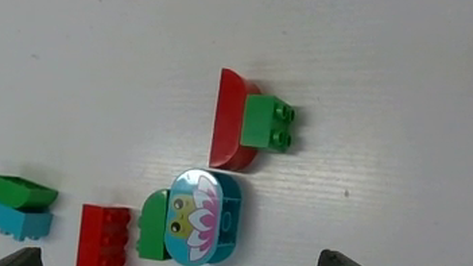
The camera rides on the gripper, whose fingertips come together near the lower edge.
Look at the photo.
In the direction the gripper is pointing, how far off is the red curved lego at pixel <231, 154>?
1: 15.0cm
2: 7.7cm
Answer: 1: 15.0cm
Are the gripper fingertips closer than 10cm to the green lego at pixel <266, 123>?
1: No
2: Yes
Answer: 1: No
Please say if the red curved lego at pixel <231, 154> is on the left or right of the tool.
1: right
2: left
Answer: 1: right
